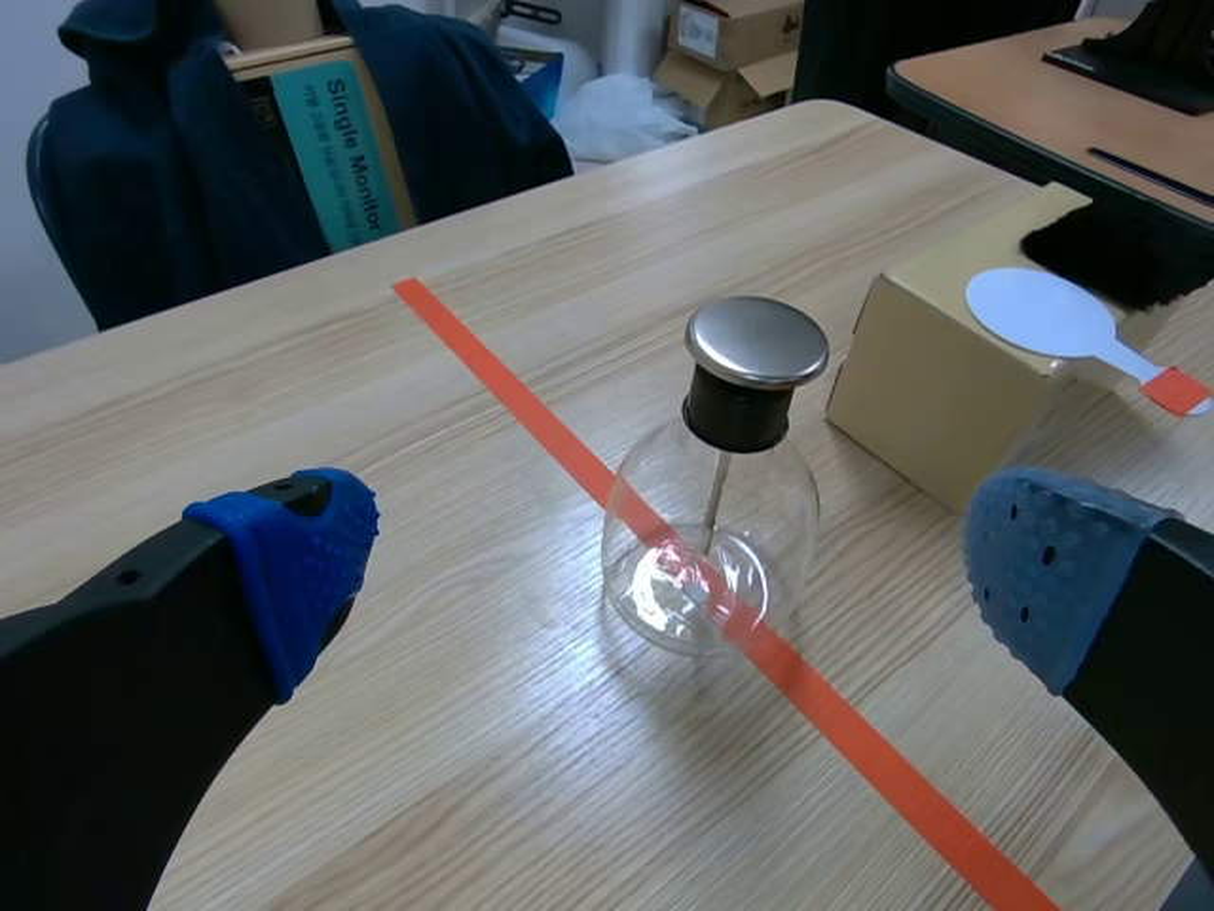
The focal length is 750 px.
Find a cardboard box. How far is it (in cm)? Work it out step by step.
Pixel: (313, 99)
Endpoints: (284, 160), (382, 110)
Span in pixels = √((382 - 284)² + (160 - 110)²) = 110 px
Actual span ≈ 8.3 cm
Distance from the camera = focal length · actual span / span in pixels = 750 · 8.3 / 110 = 56.6 cm
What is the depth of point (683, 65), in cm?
223.7
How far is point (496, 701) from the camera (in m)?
0.325
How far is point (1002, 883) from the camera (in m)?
0.283
